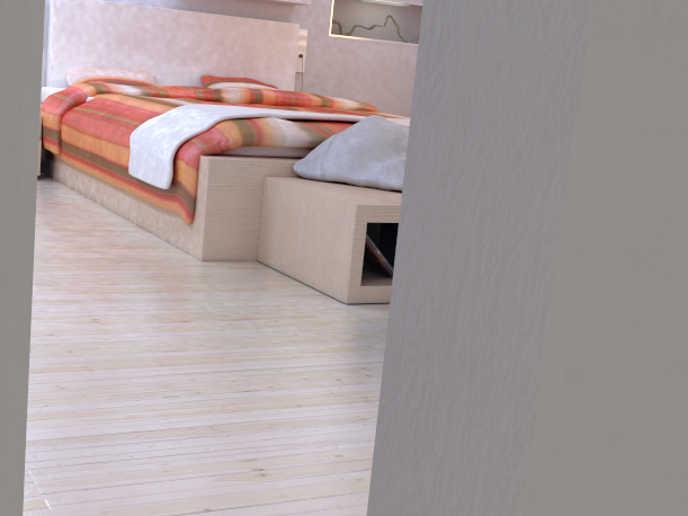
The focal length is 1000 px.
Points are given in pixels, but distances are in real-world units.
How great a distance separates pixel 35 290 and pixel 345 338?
900 mm

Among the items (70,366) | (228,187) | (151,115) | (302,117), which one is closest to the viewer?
(70,366)

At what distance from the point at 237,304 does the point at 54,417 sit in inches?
42.2

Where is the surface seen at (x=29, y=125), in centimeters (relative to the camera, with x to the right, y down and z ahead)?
(-24, -10, 74)

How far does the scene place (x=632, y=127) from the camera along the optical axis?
76 cm

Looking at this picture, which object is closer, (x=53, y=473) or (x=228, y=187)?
(x=53, y=473)

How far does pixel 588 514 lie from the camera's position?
2.71 feet

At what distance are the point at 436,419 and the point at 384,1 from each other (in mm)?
6728

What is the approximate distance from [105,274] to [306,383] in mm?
1127

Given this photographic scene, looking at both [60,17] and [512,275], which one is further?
[60,17]

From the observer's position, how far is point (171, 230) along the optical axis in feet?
12.1

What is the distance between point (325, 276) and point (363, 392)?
0.97 m

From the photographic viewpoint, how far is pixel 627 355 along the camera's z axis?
2.66ft

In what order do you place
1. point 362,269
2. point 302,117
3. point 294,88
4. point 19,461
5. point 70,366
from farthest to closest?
point 294,88 > point 302,117 > point 362,269 > point 70,366 > point 19,461

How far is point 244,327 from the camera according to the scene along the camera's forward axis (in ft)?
8.62

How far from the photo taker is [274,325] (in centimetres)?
268

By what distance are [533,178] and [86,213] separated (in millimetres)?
3672

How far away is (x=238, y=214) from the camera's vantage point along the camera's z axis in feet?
11.4

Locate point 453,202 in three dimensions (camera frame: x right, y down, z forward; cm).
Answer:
(9, -5, 86)

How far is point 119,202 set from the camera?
4.24 m

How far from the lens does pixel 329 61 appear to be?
693 centimetres

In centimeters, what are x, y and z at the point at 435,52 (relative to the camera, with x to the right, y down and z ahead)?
(8, -18, 88)

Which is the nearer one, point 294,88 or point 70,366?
point 70,366
